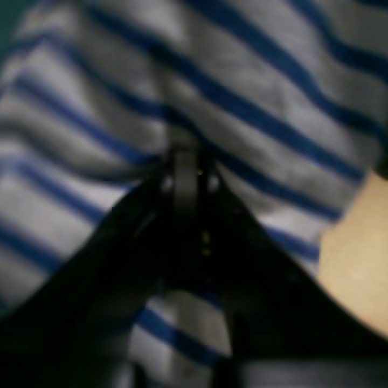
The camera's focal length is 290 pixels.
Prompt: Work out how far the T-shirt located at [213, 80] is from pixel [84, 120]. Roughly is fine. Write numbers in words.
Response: six centimetres

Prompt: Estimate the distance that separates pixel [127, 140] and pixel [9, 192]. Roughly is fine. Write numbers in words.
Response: five centimetres

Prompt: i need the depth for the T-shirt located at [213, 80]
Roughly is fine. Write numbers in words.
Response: twelve centimetres

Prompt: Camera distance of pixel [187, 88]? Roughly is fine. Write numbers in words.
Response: twelve centimetres

